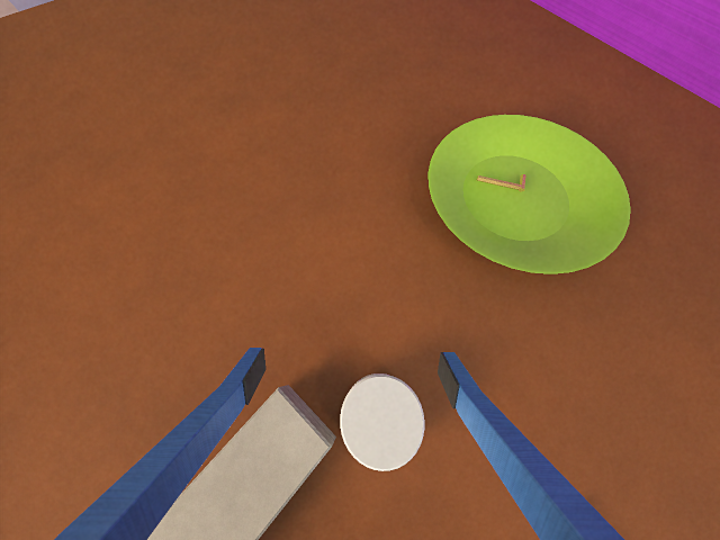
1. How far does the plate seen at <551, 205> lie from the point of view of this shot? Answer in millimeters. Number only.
253
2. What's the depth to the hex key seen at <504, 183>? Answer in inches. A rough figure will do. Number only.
10
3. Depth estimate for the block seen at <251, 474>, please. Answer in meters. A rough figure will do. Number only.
0.16
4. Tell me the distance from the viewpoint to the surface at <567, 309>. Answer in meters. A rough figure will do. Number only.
0.22
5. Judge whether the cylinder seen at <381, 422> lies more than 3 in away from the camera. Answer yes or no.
Yes.
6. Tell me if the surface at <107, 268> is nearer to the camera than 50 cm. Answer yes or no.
Yes.
